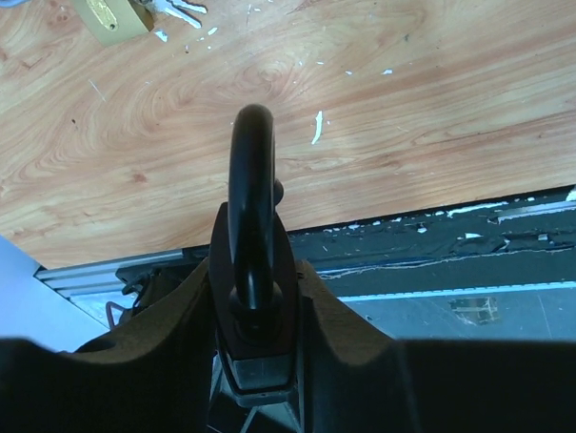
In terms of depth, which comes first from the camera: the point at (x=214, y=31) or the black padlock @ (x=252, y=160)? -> black padlock @ (x=252, y=160)
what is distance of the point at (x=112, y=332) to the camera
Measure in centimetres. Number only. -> 8.0
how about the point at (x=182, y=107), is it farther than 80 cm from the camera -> No.
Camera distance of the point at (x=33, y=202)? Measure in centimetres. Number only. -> 51.8
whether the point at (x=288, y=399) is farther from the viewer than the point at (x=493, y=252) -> No.
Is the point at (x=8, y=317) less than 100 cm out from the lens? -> Yes.
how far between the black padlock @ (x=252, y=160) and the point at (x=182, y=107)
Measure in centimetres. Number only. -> 28.2
